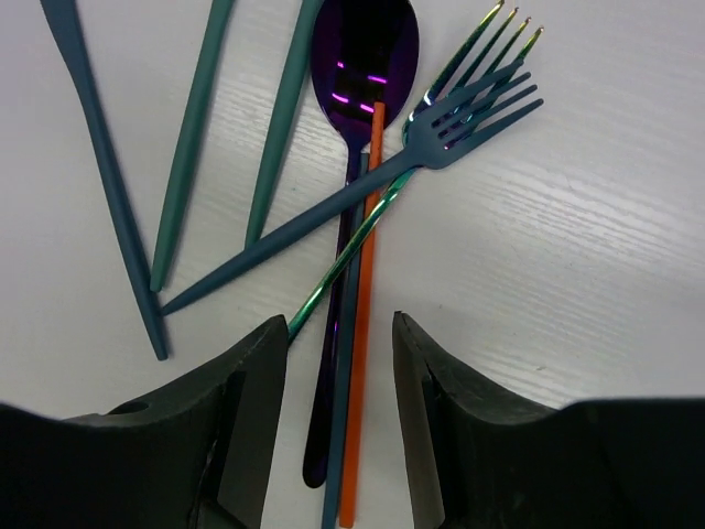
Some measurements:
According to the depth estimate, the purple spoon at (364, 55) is 6.3 inches from the camera.
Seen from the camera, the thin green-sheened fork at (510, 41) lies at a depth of 6.3 inches.
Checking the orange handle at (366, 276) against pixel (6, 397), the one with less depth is the orange handle at (366, 276).
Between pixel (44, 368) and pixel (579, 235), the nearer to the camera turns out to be pixel (579, 235).
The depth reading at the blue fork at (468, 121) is 6.6 inches.
